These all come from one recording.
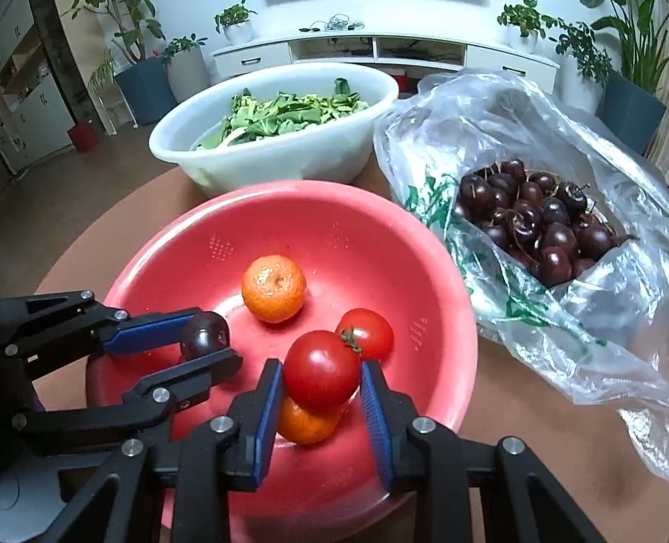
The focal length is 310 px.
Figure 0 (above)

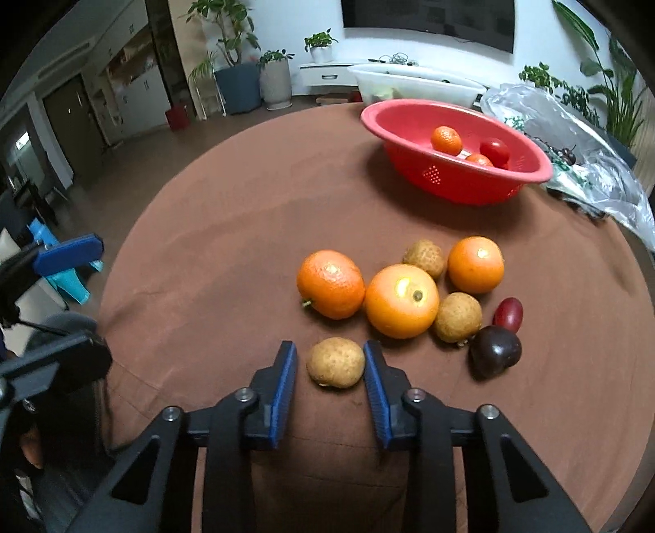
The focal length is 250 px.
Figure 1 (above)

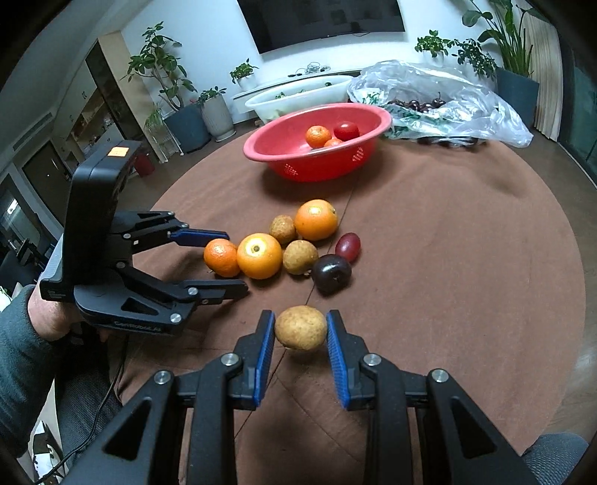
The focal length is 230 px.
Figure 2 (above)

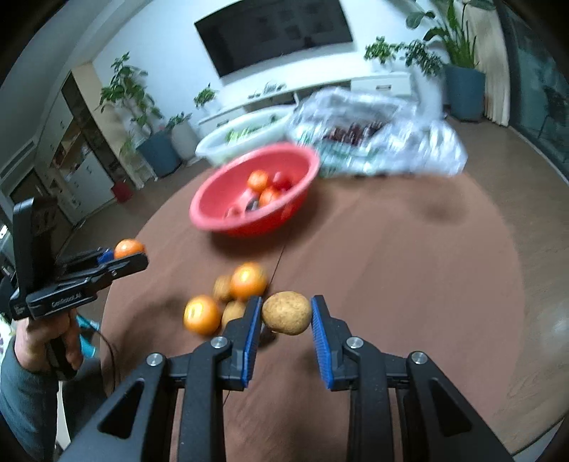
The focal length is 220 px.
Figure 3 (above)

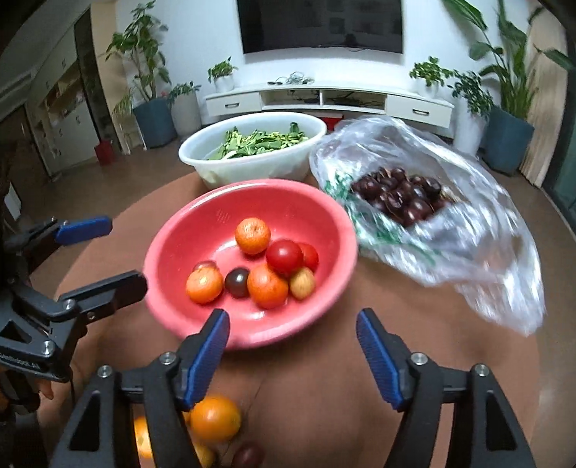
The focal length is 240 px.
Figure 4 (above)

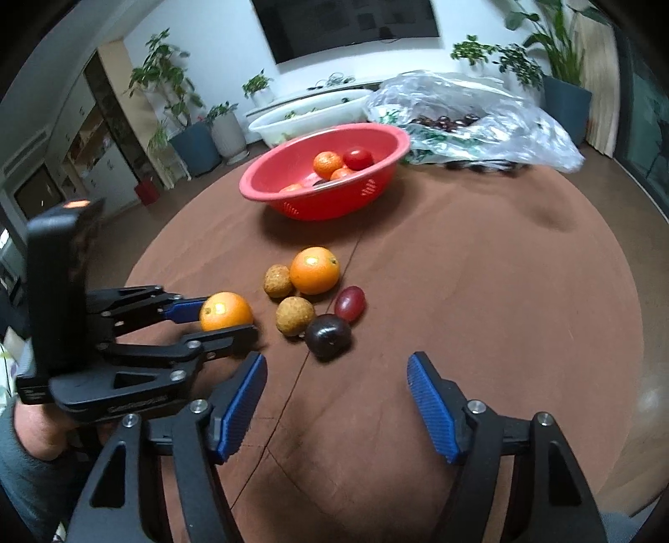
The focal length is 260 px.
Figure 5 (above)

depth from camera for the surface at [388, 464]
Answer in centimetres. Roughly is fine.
Approximately 11 centimeters.

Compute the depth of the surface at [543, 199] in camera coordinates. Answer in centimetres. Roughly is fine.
Approximately 21 centimeters.

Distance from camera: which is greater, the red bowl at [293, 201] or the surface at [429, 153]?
The surface at [429, 153].

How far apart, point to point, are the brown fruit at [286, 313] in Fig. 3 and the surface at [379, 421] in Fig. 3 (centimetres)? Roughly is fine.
Approximately 7 centimeters.

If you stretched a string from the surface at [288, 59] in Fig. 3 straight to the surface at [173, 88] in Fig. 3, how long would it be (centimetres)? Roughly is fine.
Approximately 125 centimeters.

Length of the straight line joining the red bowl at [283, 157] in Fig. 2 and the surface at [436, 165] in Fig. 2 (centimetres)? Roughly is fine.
Approximately 19 centimeters.

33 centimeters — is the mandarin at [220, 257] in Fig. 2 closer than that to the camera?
Yep.

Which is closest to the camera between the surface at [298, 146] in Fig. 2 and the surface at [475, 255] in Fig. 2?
The surface at [475, 255] in Fig. 2.

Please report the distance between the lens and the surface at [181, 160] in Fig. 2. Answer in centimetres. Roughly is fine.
Approximately 217 centimeters.

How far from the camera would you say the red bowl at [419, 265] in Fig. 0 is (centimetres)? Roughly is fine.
Approximately 14 centimeters.

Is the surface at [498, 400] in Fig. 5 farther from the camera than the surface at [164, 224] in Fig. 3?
Nope.

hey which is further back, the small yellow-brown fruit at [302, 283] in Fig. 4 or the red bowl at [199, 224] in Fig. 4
The red bowl.

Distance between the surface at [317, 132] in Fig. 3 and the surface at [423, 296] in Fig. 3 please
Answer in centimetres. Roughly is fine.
Approximately 29 centimeters.

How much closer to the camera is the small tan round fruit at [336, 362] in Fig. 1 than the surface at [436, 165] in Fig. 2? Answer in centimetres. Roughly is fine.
13 centimeters.

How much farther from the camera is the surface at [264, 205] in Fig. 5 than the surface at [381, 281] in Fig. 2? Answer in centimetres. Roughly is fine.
16 centimeters.

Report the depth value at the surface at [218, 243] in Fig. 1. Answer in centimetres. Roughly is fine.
Approximately 19 centimeters.

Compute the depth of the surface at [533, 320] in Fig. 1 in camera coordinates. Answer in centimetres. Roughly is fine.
Approximately 13 centimeters.

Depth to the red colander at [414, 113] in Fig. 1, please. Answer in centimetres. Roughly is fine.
Approximately 24 centimeters.

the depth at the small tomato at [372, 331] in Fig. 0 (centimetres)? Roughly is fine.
Approximately 15 centimeters.

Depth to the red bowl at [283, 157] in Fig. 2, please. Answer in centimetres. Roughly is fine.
Approximately 21 centimeters.

